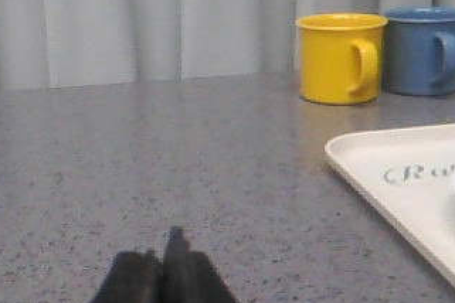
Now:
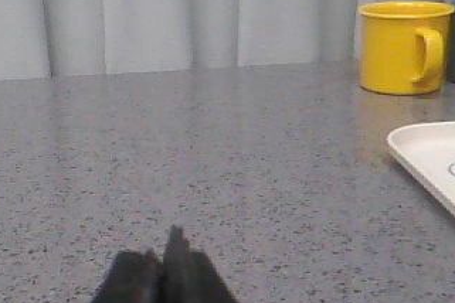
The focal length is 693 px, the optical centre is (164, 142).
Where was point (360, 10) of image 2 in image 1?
[298, 23]
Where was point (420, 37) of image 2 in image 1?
[355, 48]
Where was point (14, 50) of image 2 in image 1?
out of view
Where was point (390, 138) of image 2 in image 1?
[328, 147]
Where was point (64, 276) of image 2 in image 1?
[3, 294]
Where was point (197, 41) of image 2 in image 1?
[141, 54]
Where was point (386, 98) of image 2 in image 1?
[324, 108]
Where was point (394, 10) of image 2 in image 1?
[331, 22]
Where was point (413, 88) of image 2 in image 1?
[350, 98]
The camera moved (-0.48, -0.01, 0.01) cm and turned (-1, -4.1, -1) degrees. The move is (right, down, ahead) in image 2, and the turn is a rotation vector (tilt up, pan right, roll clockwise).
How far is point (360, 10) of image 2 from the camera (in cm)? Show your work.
Match in image 1: (298, 23)
Lens distortion: small
With the camera's turn undone = (298, 23) rotated by (1, 4.1, 1) degrees = (353, 11)
Parallax in x = 353 - 360 = -7 px, too small to triangulate
Depth by eye ≈ 60.8 cm
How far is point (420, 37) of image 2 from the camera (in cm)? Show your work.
Match in image 1: (355, 48)
Lens distortion: small
With the camera's turn undone = (355, 48) rotated by (1, 4.1, 1) degrees = (412, 37)
Parallax in x = 412 - 420 = -8 px, too small to triangulate
Depth by eye ≈ 55.7 cm
